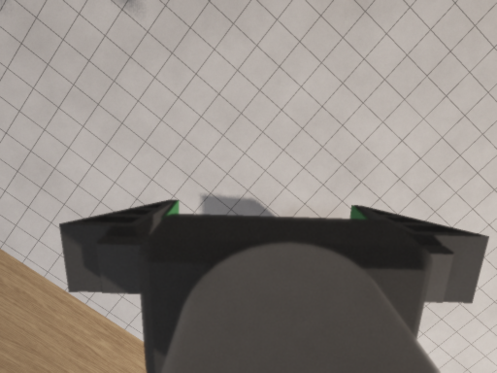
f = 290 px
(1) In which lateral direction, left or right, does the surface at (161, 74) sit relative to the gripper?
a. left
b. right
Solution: a. left
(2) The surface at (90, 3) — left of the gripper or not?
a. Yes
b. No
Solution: a. Yes
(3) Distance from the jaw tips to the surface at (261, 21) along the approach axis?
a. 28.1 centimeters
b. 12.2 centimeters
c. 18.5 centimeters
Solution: b. 12.2 centimeters
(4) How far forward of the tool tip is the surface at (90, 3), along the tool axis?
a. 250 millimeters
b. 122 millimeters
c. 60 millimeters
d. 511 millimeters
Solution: b. 122 millimeters
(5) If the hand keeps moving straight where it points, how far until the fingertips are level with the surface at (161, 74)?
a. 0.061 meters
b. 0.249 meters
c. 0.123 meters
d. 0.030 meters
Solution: c. 0.123 meters
